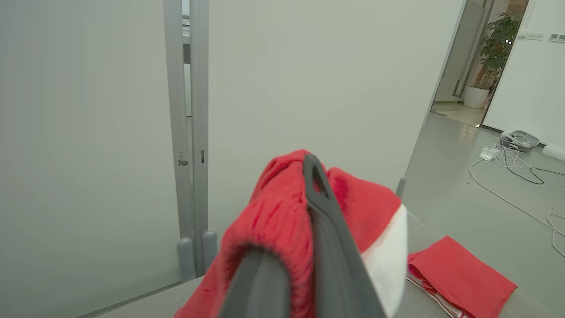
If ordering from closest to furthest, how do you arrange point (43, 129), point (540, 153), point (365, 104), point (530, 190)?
point (43, 129), point (365, 104), point (530, 190), point (540, 153)

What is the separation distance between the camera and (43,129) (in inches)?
17.58

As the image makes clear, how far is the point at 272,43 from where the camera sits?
23.28 inches

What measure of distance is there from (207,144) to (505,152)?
3.20m

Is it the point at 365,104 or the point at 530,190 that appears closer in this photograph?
the point at 365,104

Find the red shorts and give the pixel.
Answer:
[274, 218]

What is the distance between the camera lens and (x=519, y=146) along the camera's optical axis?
254.0 cm

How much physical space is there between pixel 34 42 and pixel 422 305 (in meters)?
0.81

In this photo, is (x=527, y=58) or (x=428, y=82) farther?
(x=527, y=58)

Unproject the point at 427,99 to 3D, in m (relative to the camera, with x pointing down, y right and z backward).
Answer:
(-0.262, 0.637, -1.024)

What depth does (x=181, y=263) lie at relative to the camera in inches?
28.45

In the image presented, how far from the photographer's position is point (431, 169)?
1.97 meters

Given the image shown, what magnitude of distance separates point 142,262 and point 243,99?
50.7cm

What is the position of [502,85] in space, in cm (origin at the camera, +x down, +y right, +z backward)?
(-103.1, 308.6, -315.1)

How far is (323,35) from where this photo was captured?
647 millimetres

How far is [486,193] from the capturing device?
65.82 inches

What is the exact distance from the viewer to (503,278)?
1.627 ft

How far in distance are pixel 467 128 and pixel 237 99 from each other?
376.7 centimetres
